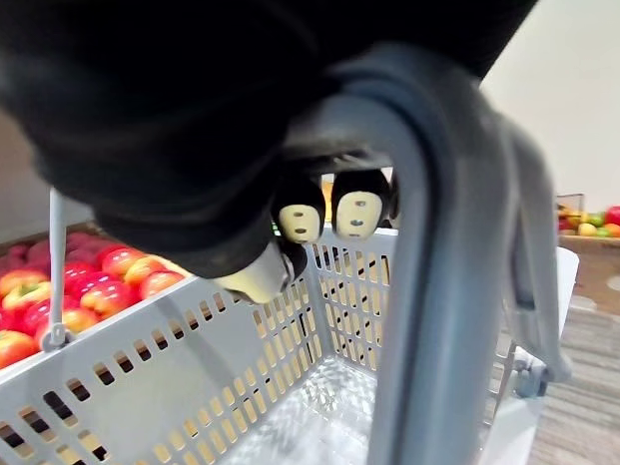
Checking: how far is the handle @ (429, 295) from the point at (345, 435) in cm? Round it. Return JSON.
=> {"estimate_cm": 32}
Is the handle @ (429, 295) nearer to the point the photo was taken from than the point at (341, 456)? Return JSON.
=> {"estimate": true}
If you measured straight from the point at (275, 435) to the point at (25, 457) with a ruler, what would you get in cm? Round it. Return JSON.
=> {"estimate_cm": 20}
please estimate depth for the point at (145, 265)
Report lengths in cm. Round it. Return JSON.
=> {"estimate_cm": 48}
what is distance of the point at (345, 435) to the camera
Report lengths in cm. Round it. Return JSON.
=> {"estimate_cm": 30}
Depth of the point at (275, 435) from the viewer in cm? Round it. Return JSON.
=> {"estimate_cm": 30}
How far from the point at (145, 265) is the point at (161, 348) in cm? Round it. Return JSON.
=> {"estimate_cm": 28}
depth of the point at (530, 223)
Report lengths in cm. Round it. Return JSON.
=> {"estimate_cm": 7}
